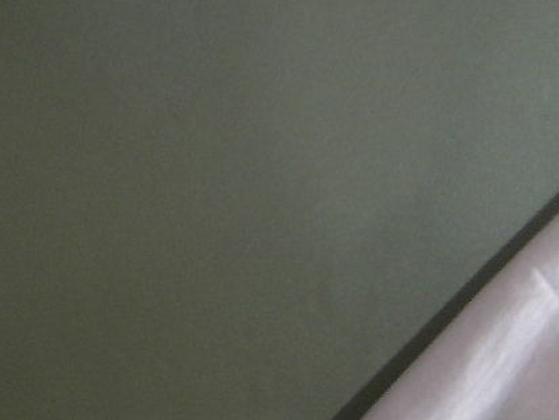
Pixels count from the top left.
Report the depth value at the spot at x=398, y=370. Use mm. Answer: Approximately 171 mm
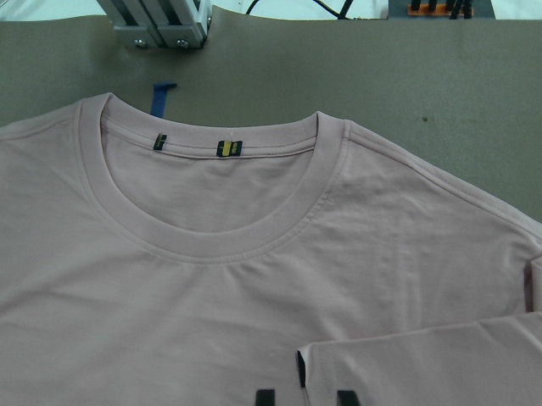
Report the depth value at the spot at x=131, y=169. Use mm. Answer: Approximately 275 mm
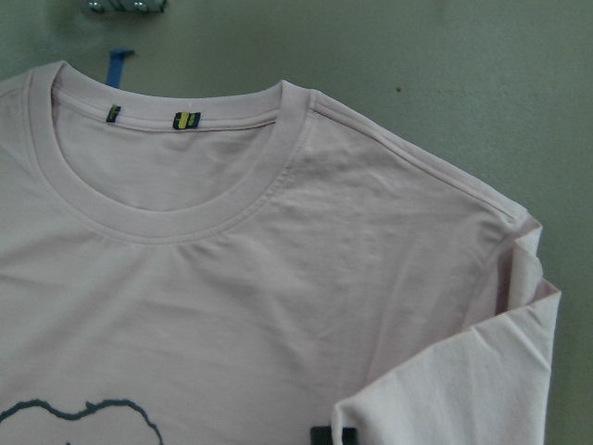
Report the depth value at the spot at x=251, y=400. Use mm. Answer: Approximately 220 mm
